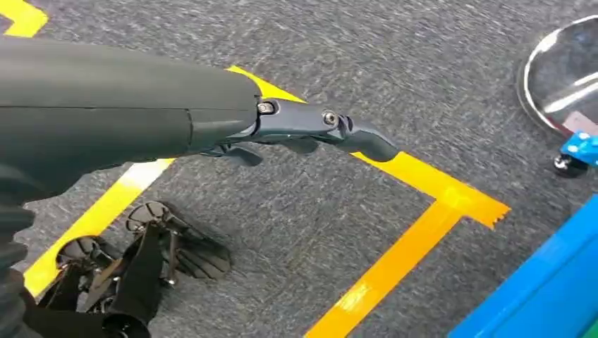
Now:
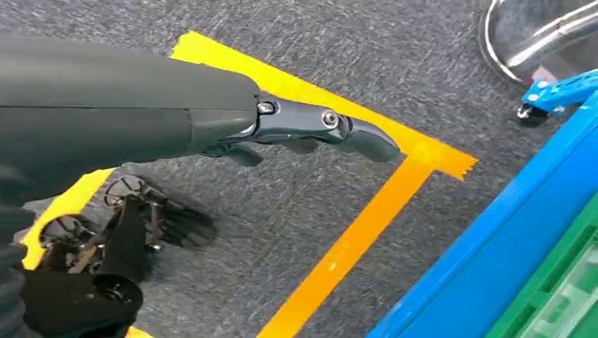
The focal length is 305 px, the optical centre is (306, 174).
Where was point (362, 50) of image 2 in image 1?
[398, 92]
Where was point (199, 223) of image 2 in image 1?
[216, 254]
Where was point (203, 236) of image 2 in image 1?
[218, 269]
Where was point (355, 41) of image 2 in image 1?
[392, 82]
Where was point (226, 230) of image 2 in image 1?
[241, 264]
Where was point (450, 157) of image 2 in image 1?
[480, 203]
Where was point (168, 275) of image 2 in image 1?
[177, 306]
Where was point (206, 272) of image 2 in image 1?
[216, 307]
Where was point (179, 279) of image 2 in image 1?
[187, 312]
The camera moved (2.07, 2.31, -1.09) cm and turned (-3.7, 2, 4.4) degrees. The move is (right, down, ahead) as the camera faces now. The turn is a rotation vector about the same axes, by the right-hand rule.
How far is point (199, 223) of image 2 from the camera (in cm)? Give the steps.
Match in image 1: (216, 254)
Lens distortion: small
Corrected for the turn = (216, 254) rotated by (3.7, -2, -4.4) degrees = (211, 241)
Shift in y = 241 − 223 = 18 px
Pixels from centre = 241 − 174 = 67 px
Depth = (focal length × move down − pixels from centre × move ahead) / shift = (305 × 2.31 − 67 × (-1.09)) / 18 = (704.55 − (-73.03)) / 18 = 777.58 / 18 = 43.2 cm
